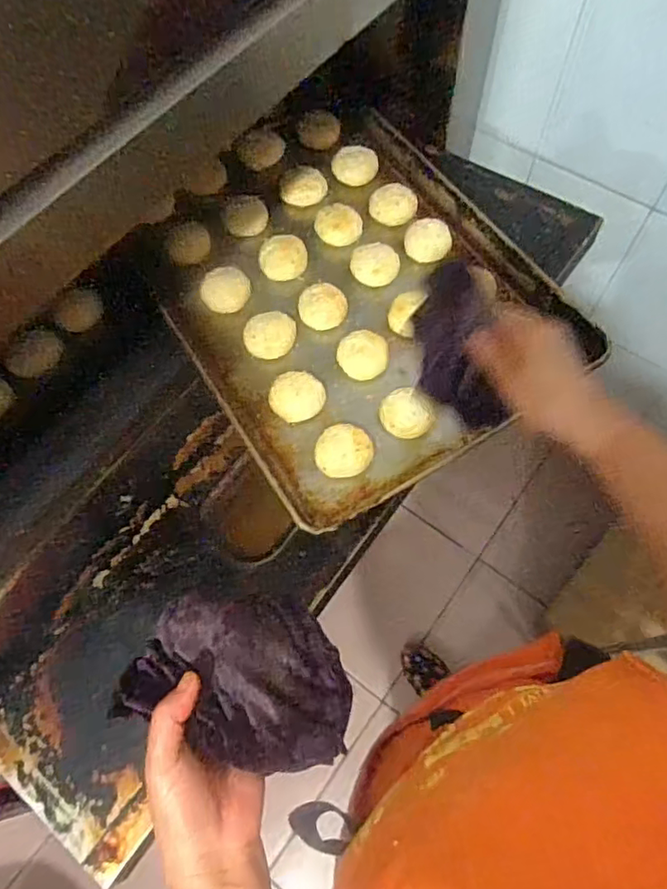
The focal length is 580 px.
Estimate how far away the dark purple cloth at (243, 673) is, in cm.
41.1
